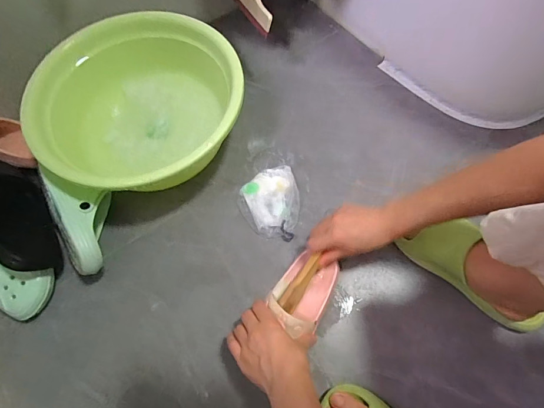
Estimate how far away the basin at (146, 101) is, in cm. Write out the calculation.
Endpoints: (20, 101), (243, 101)
True size: about 41.7 cm
Size in pixels = 243 - 20 = 223 px
Focal length: about 340 px
Depth = focal length * true size / size in pixels = 340 * 41.7 / 223 = 63.6 cm
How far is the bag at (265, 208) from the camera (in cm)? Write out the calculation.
Endpoints: (285, 165), (285, 241)
True size: about 14.0 cm
Size in pixels = 241 - 165 = 76 px
Depth = focal length * true size / size in pixels = 340 * 14.0 / 76 = 62.6 cm
